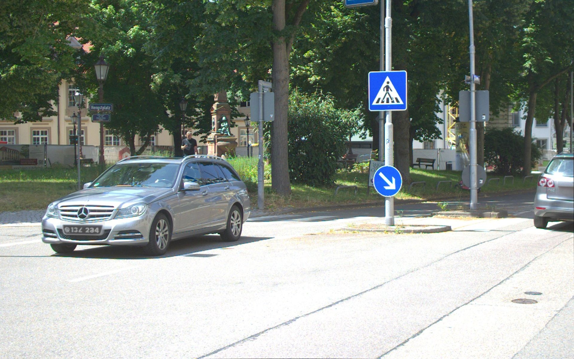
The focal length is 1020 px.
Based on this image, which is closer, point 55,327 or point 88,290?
point 55,327

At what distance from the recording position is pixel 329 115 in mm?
34333

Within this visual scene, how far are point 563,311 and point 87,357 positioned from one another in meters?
4.99

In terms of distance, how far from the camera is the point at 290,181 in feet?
95.8

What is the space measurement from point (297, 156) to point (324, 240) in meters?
12.3

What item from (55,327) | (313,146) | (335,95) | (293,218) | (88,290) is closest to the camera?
(55,327)

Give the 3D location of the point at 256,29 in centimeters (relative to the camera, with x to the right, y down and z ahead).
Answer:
(-77, -398, 2799)

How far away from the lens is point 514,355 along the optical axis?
7.91 meters

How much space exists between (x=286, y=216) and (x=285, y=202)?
3.07 metres

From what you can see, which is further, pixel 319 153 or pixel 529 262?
pixel 319 153

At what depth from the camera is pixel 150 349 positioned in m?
7.91

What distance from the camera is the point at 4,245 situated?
52.3 feet

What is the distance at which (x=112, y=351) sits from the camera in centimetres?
779

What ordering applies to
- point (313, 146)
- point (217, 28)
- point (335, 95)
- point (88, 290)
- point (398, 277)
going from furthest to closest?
point (335, 95)
point (313, 146)
point (217, 28)
point (398, 277)
point (88, 290)

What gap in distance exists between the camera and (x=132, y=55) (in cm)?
5750

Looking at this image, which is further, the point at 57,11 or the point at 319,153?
the point at 319,153

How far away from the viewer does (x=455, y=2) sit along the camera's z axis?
115 ft

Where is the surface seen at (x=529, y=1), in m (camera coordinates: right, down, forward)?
(9.10, -6.42, 38.11)

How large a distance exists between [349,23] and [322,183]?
5.56 metres

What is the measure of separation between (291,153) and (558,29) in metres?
20.4

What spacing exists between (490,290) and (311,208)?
15.6 metres

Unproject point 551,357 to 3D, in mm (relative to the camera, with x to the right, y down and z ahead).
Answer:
(2064, 1394, 7944)

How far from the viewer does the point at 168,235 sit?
14.8 m
